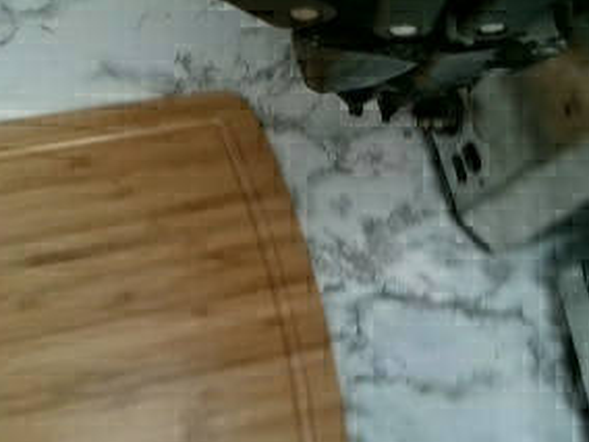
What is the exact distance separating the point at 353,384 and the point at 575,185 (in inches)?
6.30

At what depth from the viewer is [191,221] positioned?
0.358 m

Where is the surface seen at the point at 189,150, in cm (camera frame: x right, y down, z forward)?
(-6.1, -4.1, 37.0)

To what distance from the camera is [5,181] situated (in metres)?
0.349

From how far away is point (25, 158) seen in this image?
1.162ft

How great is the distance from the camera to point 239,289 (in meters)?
0.352

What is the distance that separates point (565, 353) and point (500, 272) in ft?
0.191

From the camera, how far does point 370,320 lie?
37.7 centimetres

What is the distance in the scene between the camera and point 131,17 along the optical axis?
1.340 feet

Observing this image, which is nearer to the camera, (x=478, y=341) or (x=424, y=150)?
(x=478, y=341)

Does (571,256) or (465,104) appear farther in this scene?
(571,256)

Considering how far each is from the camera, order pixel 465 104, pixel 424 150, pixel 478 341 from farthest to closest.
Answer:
pixel 424 150 > pixel 478 341 > pixel 465 104

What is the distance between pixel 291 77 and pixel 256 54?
1.08 inches

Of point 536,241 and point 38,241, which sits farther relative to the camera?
point 536,241

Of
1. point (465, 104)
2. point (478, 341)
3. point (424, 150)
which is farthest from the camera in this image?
point (424, 150)

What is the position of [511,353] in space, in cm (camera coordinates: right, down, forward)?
(12.6, 7.7, 38.2)

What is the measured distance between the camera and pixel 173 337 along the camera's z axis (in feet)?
1.114

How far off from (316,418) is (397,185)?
15.0 cm

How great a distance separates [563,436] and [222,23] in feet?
1.057

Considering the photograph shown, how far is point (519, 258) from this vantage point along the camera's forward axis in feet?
1.312

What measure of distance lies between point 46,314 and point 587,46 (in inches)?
11.16

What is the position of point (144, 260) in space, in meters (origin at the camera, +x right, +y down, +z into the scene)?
(-0.083, 0.022, 0.348)

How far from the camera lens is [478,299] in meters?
0.389
